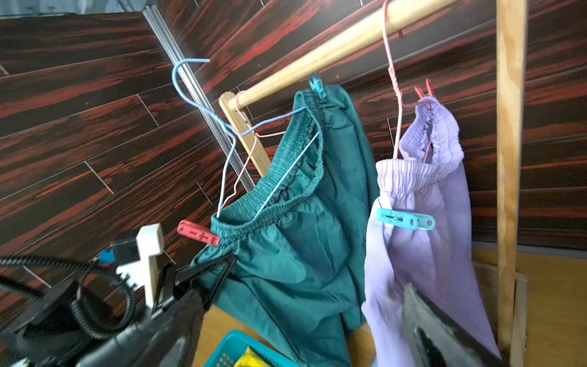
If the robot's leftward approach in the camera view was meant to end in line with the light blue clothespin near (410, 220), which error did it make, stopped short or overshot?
overshot
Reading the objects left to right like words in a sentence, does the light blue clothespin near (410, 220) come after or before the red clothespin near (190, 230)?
after
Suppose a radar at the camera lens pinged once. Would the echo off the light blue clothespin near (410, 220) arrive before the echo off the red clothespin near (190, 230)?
yes
